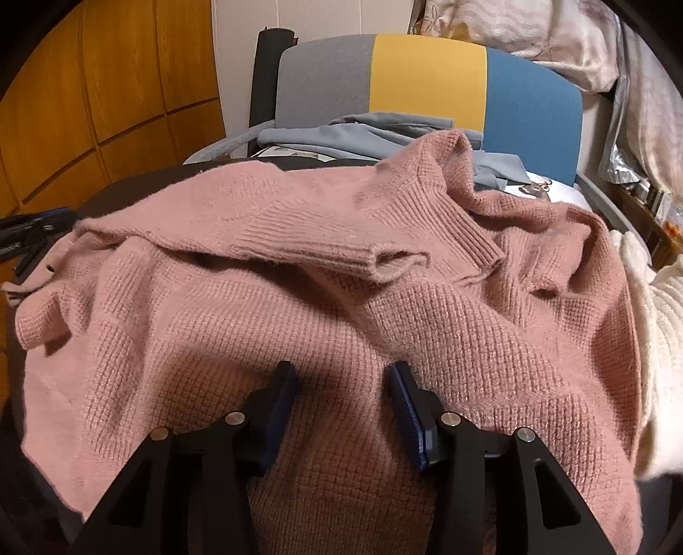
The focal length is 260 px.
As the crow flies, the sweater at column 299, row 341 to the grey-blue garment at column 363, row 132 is 695 mm.
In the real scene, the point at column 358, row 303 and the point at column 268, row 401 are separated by 65 mm, point to point.
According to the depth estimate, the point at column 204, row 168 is 407 mm from the camera.
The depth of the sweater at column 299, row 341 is 122 mm.
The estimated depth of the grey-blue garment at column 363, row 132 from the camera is 618 mm.
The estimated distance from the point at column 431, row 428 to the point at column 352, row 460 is 40 mm.
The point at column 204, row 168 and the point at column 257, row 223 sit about 390 mm from each other.
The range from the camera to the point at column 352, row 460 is 92 mm.
